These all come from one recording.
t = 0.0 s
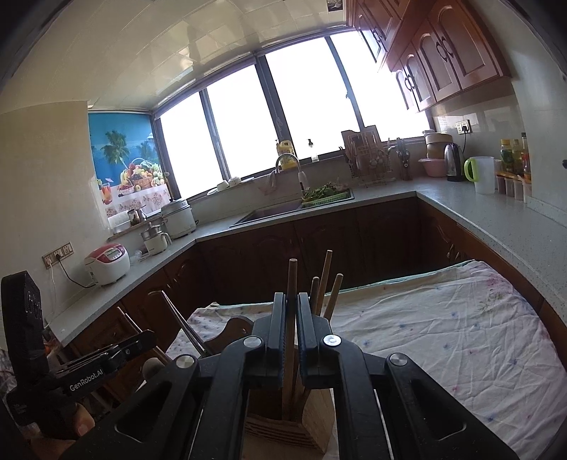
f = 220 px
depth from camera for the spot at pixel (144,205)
It's about 1.72 metres away.
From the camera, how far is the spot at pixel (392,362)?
That's 0.06 metres.
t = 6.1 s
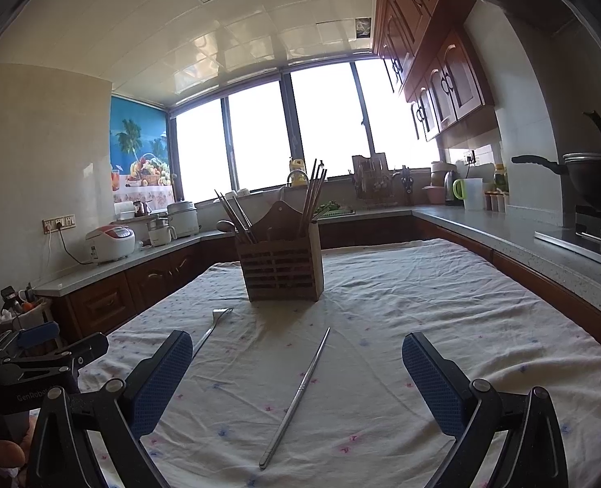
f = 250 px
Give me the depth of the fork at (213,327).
Looks like 0.38 metres.
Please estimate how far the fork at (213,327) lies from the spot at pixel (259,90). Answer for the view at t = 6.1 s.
Straight line: 2.45 metres.
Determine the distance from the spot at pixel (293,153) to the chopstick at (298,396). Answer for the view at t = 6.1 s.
They're about 2.19 metres apart.
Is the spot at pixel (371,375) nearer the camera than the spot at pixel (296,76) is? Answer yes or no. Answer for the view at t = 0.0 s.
Yes.
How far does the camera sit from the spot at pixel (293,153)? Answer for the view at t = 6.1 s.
2.17 metres from the camera.
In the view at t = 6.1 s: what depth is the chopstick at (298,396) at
0.21 metres, roughly.
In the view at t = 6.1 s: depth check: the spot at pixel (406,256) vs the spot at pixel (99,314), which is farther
The spot at pixel (99,314) is the more distant one.
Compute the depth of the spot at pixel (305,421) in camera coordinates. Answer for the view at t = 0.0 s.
About 0.13 metres.
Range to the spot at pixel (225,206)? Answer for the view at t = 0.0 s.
That's 1.90 metres.
